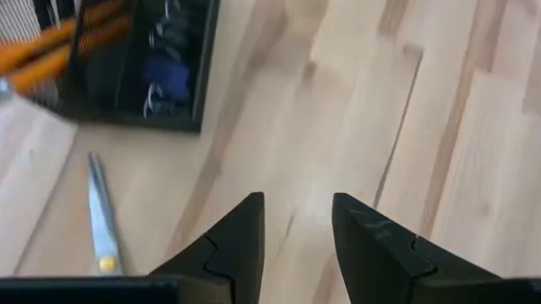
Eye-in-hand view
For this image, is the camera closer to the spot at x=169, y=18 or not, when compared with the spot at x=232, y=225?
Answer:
no
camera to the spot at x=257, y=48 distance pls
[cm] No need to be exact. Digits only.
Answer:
27
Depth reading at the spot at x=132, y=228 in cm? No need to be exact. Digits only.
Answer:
24
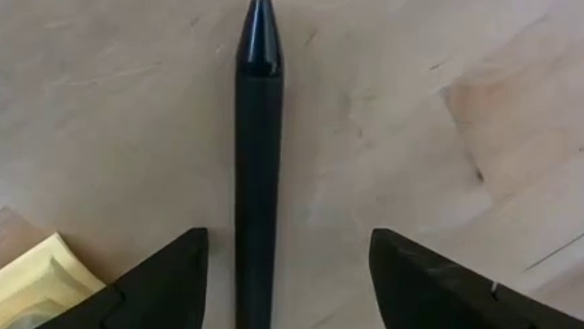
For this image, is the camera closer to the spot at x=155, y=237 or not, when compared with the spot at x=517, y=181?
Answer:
yes
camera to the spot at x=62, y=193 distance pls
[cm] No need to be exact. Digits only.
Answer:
8
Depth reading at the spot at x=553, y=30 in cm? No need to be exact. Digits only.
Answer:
10
